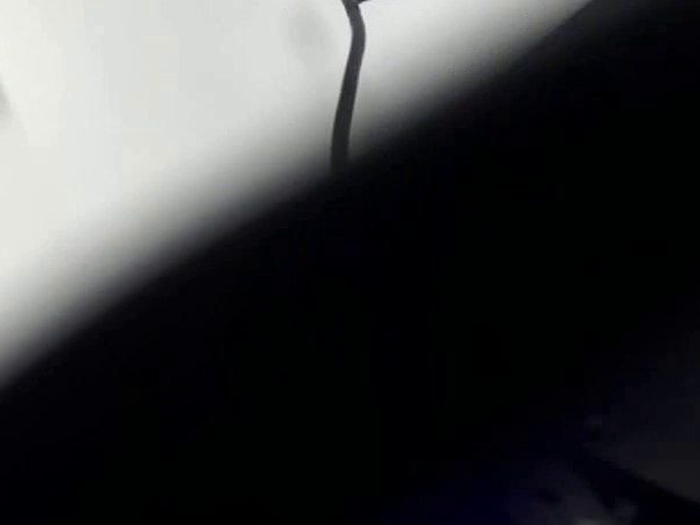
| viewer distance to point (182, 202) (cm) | 38.8 |
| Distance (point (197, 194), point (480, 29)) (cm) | 14.4 |
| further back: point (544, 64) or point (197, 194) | point (197, 194) |
